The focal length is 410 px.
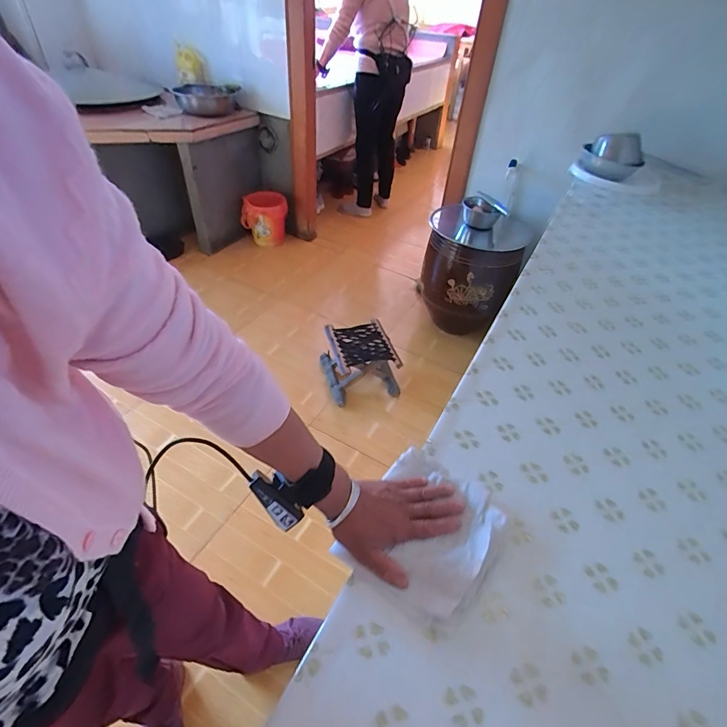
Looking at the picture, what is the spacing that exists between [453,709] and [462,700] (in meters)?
0.011

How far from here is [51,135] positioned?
0.163 meters

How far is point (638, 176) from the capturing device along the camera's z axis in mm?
1478

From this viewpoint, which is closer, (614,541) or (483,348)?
(614,541)

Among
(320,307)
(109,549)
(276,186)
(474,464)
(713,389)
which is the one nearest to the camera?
(109,549)

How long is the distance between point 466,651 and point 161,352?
402mm

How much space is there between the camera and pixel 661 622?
439mm

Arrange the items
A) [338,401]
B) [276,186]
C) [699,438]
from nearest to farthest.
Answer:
[699,438] < [338,401] < [276,186]

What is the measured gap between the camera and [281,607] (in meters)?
1.116

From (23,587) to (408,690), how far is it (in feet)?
1.102

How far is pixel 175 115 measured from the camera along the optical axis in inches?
83.49

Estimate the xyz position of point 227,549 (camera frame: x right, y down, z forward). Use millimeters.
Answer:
(-411, 562, 1230)

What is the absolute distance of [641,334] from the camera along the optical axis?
809mm

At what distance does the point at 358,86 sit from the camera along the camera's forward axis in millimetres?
2396

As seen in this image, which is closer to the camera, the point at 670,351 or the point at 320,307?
the point at 670,351

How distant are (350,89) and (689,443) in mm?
2643

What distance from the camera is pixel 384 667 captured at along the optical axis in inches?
15.54

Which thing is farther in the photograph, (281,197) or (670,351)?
(281,197)

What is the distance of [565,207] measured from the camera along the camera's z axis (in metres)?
1.248

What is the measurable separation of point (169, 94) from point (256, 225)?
2.451 feet

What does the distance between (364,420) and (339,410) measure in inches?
4.55

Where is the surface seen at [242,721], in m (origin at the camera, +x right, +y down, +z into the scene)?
(-0.279, 0.828, 0.942)

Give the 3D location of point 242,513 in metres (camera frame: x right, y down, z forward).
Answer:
(-0.383, 0.475, 1.288)
